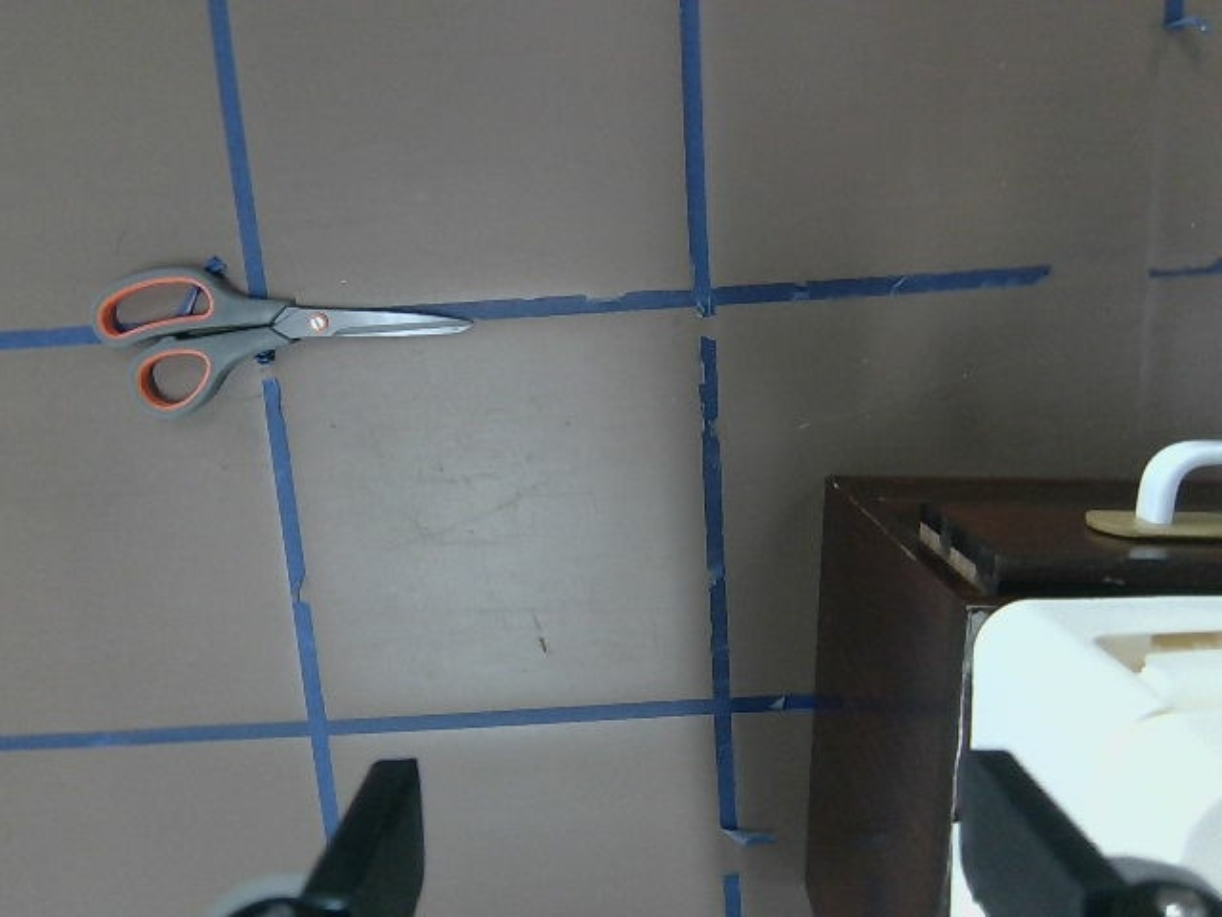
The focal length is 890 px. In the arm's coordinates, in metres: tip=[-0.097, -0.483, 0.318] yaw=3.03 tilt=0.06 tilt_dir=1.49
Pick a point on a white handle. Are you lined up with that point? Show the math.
White handle: pixel (1186, 457)
Spot straight below the gripper: (641, 462)
Gap right in the picture ≈ 0.221 m
Gap up in the picture ≈ 0.019 m
Picture right, in the arm's axes = (cos(yaw), sin(yaw)) = (cos(3.03), sin(3.03)) = (-0.994, 0.111)
Picture up, in the arm's axes = (-sin(yaw), cos(yaw)) = (-0.111, -0.994)
Move = gap right × picture right + gap up × picture up = 0.221 × (-0.994, 0.111) + 0.019 × (-0.111, -0.994) = (-0.222, 0.006) m
New position = tip + move = (-0.097, -0.483) + (-0.222, 0.006) = (-0.319, -0.477) m
Length of the move = √((-0.222)² + 0.006²) = 0.222 m
Lined up (within 0.02 m)? 0.222 ≥ 0.02, so no
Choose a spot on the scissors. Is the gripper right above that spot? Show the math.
Scissors: pixel (218, 325)
Spot straight below the gripper: (641, 462)
Gap right in the picture ≈ -0.224 m
Gap up in the picture ≈ 0.081 m
Picture right, in the arm's axes = (cos(yaw), sin(yaw)) = (cos(3.03), sin(3.03)) = (-0.994, 0.111)
Picture up, in the arm's axes = (-sin(yaw), cos(yaw)) = (-0.111, -0.994)
Move = gap right × picture right + gap up × picture up = -0.224 × (-0.994, 0.111) + 0.081 × (-0.111, -0.994) = (0.214, -0.105) m
New position = tip + move = (-0.097, -0.483) + (0.214, -0.105) = (0.117, -0.588) m
Length of the move = √(0.214² + (-0.105)²) = 0.238 m
Lined up (within 0.02 m)? 0.238 ≥ 0.02, so no
